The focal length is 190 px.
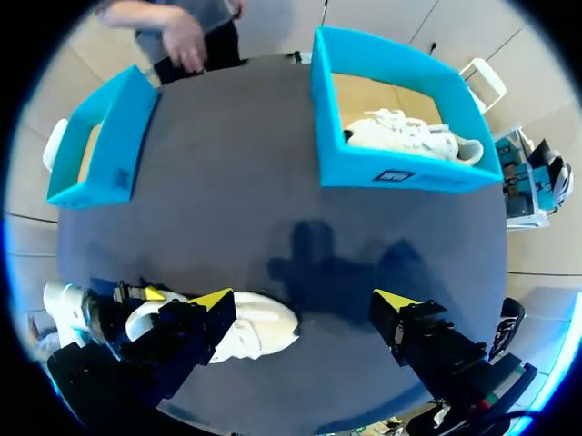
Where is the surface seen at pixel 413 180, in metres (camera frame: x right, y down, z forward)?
(0.183, -0.072, 0.278)

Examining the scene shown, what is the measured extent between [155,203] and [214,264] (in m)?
0.179

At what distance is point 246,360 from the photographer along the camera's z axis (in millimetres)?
284

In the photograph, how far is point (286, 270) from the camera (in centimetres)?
30.7

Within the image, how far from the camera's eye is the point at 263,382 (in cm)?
28.1

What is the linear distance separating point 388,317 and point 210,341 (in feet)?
0.289

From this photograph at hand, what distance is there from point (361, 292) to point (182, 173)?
40.0 centimetres

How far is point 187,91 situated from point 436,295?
2.456ft

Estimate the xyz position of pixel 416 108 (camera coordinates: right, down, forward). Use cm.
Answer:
(28.8, -29.3, 36.0)

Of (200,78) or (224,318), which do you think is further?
(200,78)

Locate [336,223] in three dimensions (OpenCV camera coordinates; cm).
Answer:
(5.6, 0.1, 32.0)

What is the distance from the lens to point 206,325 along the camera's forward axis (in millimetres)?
71

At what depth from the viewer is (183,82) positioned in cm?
32.1

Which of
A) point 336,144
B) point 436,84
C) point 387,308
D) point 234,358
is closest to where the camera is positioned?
point 387,308

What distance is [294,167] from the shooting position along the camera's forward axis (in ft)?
1.059

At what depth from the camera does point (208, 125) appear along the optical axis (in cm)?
31.7

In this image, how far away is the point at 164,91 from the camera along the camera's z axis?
314mm

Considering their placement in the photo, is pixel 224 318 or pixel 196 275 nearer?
pixel 224 318

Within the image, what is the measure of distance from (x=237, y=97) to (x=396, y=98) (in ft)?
1.212

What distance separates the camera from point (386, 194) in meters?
0.332

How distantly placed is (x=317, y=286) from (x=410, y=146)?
277 millimetres

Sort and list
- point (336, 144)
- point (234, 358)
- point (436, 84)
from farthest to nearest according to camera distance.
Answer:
point (436, 84)
point (234, 358)
point (336, 144)
